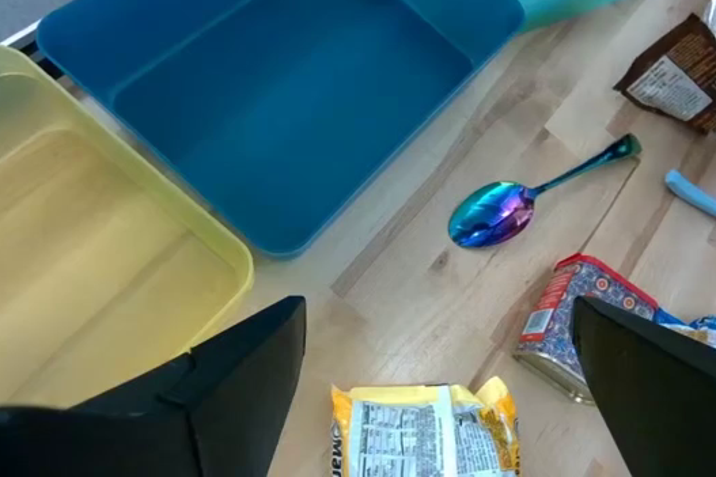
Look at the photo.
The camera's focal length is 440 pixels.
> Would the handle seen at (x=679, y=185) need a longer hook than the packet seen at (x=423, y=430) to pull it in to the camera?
yes
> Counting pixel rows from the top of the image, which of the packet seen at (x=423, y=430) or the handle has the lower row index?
the handle
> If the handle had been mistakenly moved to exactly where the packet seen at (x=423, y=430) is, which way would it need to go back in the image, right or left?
right
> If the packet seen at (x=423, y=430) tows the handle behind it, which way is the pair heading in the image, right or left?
left
